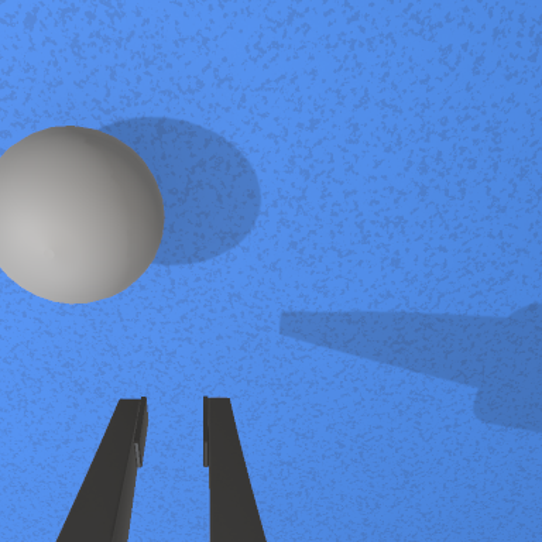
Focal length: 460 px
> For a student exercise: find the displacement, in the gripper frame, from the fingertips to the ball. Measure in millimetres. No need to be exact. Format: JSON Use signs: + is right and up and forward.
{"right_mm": -26, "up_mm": 60, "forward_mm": 9}
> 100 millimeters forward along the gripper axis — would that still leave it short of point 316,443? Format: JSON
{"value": false}
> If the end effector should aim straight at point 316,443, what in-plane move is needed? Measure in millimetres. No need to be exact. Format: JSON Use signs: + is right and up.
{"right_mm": 67, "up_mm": -84}
